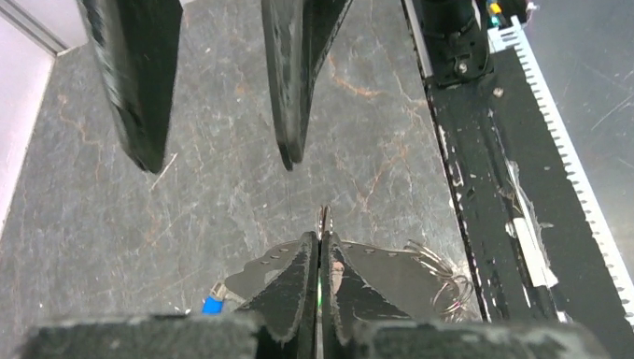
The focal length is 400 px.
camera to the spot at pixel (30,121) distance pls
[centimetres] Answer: Roughly 78.2 cm.
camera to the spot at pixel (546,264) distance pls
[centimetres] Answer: Roughly 37.6 cm.
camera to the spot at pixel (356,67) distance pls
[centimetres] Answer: Roughly 56.9 cm.
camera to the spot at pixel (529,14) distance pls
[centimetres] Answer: Roughly 50.8 cm.
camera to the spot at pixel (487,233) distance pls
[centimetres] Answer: Roughly 40.9 cm.
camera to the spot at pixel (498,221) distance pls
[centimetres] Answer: Roughly 41.1 cm.
